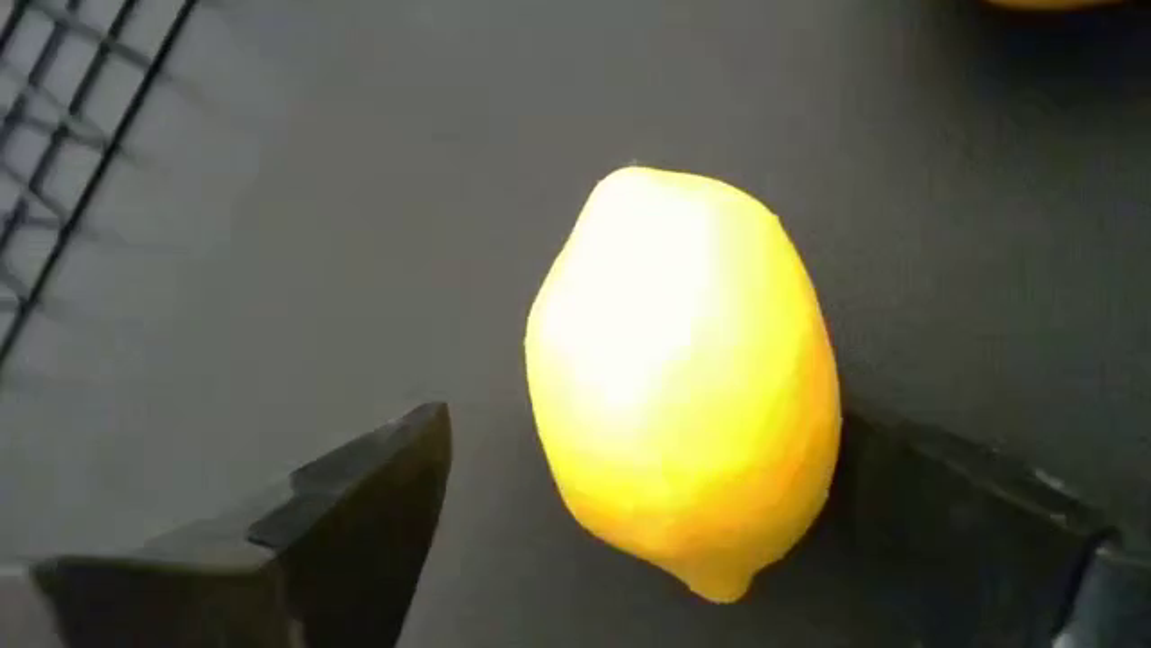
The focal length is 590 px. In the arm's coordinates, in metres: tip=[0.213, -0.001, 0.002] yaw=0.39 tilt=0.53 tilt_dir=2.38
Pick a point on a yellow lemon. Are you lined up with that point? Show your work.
Yellow lemon: at (686, 386)
Where the gripper would land: (634, 431)
Error right in the image ≈ 0.012 m
Error up in the image ≈ 0.007 m
Image right, in the arm's axes = (cos(yaw), sin(yaw)) = (cos(0.39), sin(0.39)) = (0.925, 0.380)
Image up, in the arm's axes = (-sin(yaw), cos(yaw)) = (-0.380, 0.925)
Move = error right * image right + error up * image up = 0.012 * (0.925, 0.380) + 0.007 * (-0.380, 0.925) = (0.008, 0.011) m
Target = tip + move = (0.213, -0.001) + (0.008, 0.011) = (0.221, 0.010) m
Length of the move = sqrt(0.008^2 + 0.011^2) = 0.014 m
Lined up (within 0.02 m)? 0.014 < 0.02, so yes
